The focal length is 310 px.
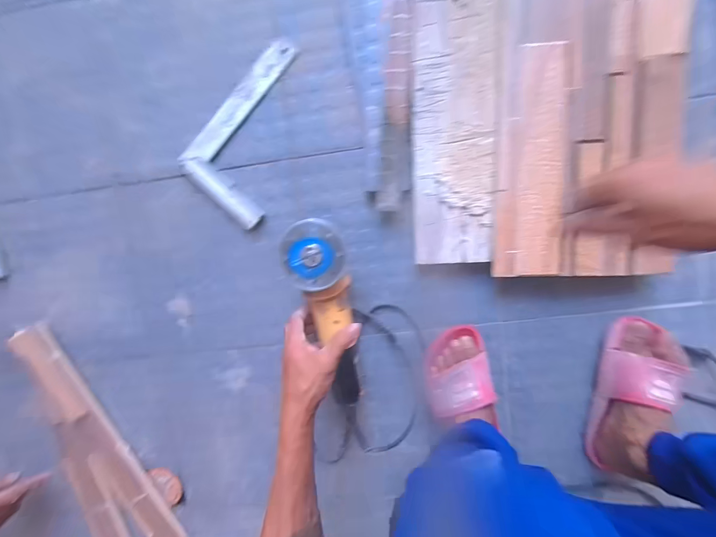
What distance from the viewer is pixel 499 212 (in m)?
0.442

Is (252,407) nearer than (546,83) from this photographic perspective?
No

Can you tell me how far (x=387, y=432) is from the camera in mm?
528

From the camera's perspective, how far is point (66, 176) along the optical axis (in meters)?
0.527

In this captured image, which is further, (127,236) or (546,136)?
(127,236)

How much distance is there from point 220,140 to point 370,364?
432mm

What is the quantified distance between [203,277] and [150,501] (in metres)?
0.440

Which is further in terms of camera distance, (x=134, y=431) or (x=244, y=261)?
(x=134, y=431)

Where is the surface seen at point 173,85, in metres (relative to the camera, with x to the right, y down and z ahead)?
(-0.292, -0.290, 0.492)

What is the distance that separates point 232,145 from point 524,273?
48.3 centimetres

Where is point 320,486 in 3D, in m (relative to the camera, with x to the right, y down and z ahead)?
(-0.068, 0.395, 0.564)

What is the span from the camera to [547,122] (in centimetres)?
41.6

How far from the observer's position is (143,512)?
0.575 meters

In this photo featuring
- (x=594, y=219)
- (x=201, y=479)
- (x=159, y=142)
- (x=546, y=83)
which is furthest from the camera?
(x=201, y=479)

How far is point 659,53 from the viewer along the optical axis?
41.2 centimetres

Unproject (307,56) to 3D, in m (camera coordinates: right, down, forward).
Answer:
(-0.077, -0.325, 0.478)

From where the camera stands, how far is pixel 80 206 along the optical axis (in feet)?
1.781

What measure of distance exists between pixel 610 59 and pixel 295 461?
2.087 feet

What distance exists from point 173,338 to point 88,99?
414mm

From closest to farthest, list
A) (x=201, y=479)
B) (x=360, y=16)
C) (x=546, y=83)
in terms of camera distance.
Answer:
(x=546, y=83)
(x=360, y=16)
(x=201, y=479)

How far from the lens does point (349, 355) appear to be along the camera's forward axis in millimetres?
461

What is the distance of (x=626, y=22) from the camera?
0.403 m

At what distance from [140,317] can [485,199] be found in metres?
0.601
